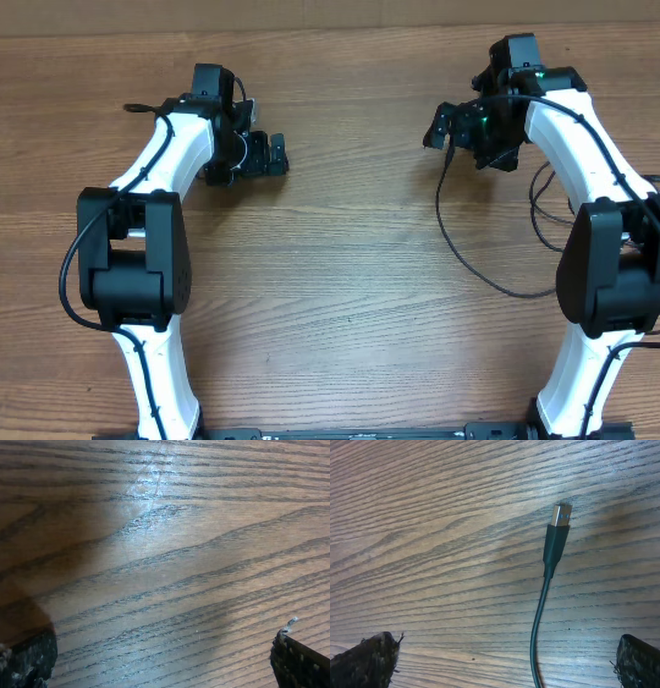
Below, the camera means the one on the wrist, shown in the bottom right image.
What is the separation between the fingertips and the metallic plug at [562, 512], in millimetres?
83 millimetres
